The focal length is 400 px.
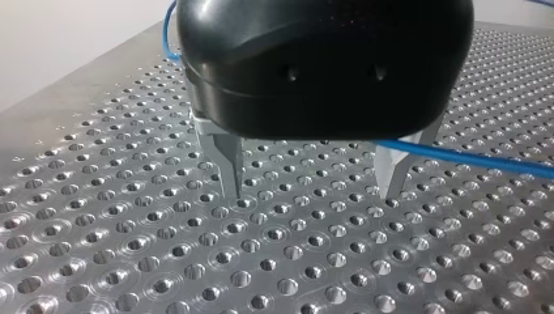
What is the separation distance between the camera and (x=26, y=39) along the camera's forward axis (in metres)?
1.061

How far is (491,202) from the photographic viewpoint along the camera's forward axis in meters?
0.230

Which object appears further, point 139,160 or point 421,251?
point 139,160

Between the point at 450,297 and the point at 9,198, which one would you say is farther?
the point at 9,198

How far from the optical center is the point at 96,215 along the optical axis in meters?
0.194

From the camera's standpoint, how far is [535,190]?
24.4 centimetres

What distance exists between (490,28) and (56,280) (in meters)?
0.680

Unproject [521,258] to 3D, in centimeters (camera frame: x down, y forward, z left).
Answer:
(4.3, 19.2, -11.6)

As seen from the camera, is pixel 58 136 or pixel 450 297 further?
pixel 58 136

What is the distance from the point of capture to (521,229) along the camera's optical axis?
0.694 feet

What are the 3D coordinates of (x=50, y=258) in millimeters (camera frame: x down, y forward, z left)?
(38, 169, 98)

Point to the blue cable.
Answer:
(471,158)

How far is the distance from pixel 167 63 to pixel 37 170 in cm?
19.1

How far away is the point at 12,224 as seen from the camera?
0.185 metres

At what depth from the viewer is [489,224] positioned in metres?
0.213

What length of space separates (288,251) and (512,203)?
5.50 inches

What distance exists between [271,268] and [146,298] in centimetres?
5.3

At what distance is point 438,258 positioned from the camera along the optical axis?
7.44 inches
